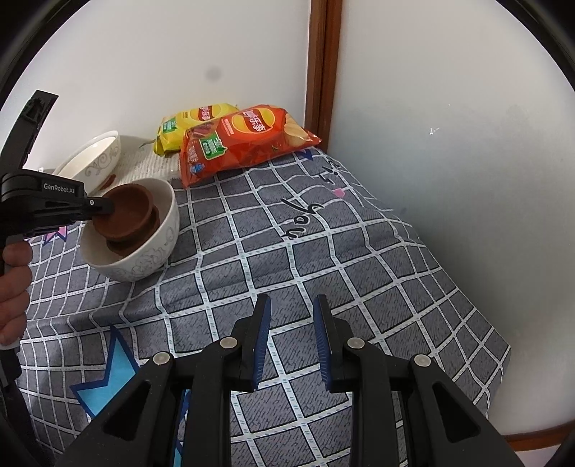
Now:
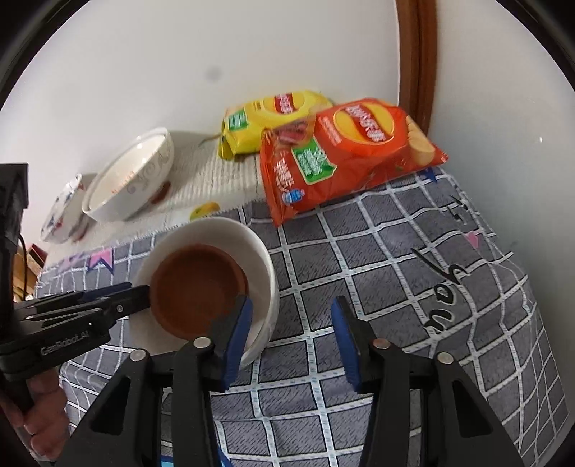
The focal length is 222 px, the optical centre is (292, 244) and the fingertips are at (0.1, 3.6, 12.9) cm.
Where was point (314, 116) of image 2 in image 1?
[219, 118]
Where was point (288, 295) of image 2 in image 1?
[188, 230]
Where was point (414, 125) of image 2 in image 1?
[292, 119]
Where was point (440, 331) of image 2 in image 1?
[293, 238]
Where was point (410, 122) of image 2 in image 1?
[289, 117]
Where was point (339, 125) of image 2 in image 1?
[234, 123]
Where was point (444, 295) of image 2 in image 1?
[301, 220]
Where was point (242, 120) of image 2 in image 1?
[172, 125]
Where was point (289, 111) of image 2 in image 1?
[208, 118]
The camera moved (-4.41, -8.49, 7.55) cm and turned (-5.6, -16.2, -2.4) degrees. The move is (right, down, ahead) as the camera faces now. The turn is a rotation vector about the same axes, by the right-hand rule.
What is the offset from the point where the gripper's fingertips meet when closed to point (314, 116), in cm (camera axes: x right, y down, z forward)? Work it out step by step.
Same point in image 1: (219, 118)
Lens distortion: too large to triangulate
Depth ≈ 20.3 cm
Right of the camera ≈ 2.3 cm
Down from the camera ≈ -13.5 cm
Offset = (right, down, depth) − fingertips = (2.3, -13.5, 20.3) − (0.1, 3.6, 12.9) = (2.2, -17.1, 7.4) cm
Is that point where the fingertips would close? no
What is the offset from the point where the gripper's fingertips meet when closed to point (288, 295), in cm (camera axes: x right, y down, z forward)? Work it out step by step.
Same point in image 1: (188, 230)
Lens distortion: small
Corrected for the turn = (188, 230) rotated by (5.6, 16.2, 2.4) degrees = (258, 207)
Disparity in y = 207 − 295 = -88 px
Pixels from centre = 207 − 244 = -37 px
Depth = (focal length × move down − pixels from centre × move ahead) / disparity = (222 × (-8.49) − (-37) × 7.55) / (-88) = (-1884.78 − (-279.35)) / (-88) = -1605.43 / (-88) = 18.2 cm
Right of the camera = (x − centre x) × depth / focal length = (288 − 292) × 18.2 / 222 = -0.3 cm
Down from the camera = (y − centre y) × depth / focal length = (295 − 244) × 18.2 / 222 = 4.2 cm
Offset = (right, down, depth) − fingertips = (-0.3, 4.2, 18.2) − (0.1, 3.6, 12.9) = (-0.4, 0.6, 5.3) cm
Is that point where the fingertips would close? no
